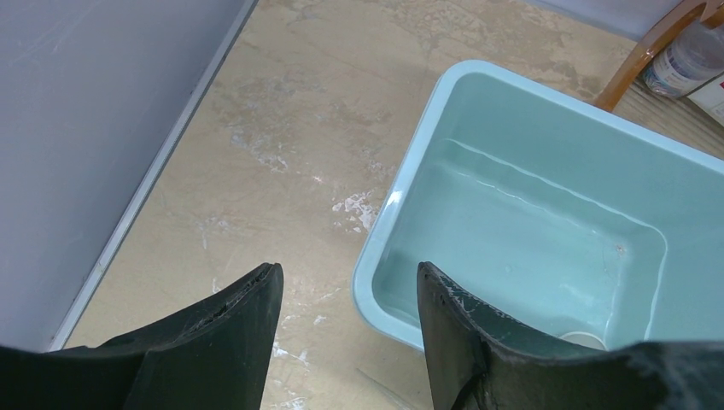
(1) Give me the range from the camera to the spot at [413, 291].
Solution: 14.7 in
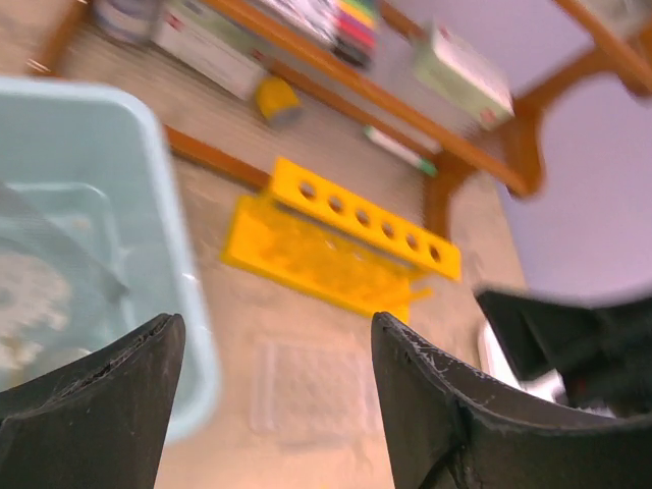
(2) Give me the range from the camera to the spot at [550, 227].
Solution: 28.8 in
